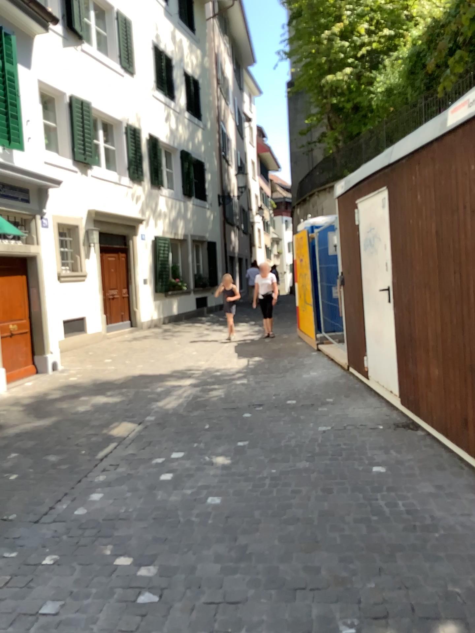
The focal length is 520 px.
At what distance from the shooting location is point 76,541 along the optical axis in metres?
3.08

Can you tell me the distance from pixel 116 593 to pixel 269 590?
29.6 inches

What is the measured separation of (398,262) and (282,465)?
2.05m

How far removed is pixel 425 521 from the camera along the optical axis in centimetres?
296

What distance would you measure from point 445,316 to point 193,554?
7.59 feet

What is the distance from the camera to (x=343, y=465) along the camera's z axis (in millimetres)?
3867

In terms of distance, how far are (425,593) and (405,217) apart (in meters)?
2.93

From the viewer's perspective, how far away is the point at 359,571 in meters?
2.55

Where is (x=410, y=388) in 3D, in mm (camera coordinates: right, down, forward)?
(1511, 646, 4547)

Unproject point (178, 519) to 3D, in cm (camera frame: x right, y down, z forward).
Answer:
(-38, 128, 323)

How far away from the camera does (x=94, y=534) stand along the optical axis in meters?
3.15

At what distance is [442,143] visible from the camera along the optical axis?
3.53 m

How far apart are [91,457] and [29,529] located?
120cm

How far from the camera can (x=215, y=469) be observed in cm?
398

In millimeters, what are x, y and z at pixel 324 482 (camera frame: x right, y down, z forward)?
(593, 1161, 3590)

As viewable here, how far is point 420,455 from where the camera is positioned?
3.93 metres

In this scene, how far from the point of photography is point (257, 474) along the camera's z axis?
3.82 meters
